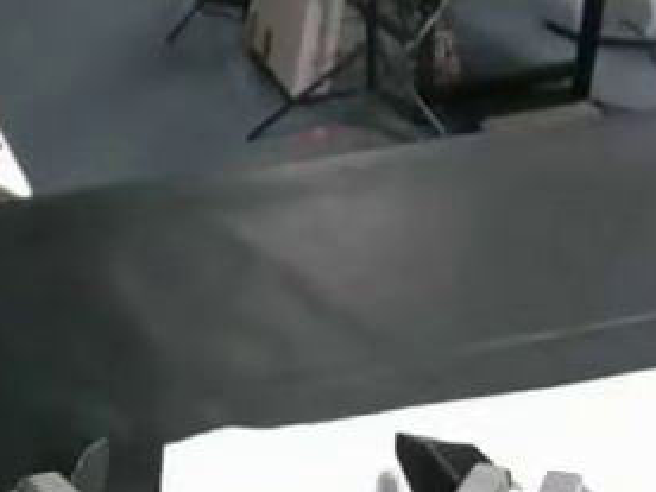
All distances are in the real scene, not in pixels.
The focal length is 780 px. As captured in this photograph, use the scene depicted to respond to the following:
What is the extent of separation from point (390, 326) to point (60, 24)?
353.8 centimetres

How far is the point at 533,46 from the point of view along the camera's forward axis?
2848 mm

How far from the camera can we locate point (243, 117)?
2457mm

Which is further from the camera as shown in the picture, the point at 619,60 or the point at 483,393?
the point at 619,60

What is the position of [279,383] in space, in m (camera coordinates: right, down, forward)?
(-0.018, 0.048, 0.271)

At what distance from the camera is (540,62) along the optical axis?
8.839 feet

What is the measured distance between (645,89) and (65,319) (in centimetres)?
242.7

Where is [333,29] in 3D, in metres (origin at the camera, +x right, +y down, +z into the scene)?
(0.010, -0.637, 2.346)

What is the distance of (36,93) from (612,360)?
2.80m

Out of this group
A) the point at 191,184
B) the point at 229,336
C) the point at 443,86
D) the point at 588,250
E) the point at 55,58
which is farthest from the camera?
the point at 55,58

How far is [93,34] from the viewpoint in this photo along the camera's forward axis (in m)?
3.31

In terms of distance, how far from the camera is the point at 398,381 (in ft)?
0.89

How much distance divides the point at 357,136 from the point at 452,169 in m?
1.88

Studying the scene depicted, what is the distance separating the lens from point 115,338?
0.957 feet

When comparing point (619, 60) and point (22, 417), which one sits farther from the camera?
point (619, 60)

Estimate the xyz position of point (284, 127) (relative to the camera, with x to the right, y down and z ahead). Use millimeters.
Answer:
(-138, -354, 2354)

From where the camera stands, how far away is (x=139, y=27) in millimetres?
3327

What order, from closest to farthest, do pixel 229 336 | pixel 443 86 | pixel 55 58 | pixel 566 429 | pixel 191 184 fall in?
pixel 566 429 < pixel 229 336 < pixel 191 184 < pixel 443 86 < pixel 55 58

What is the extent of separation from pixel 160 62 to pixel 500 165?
2.73m

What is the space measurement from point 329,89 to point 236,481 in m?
2.31

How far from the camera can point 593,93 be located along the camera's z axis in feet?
7.98

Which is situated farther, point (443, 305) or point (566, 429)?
point (443, 305)

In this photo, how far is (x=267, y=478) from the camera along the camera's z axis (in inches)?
9.18
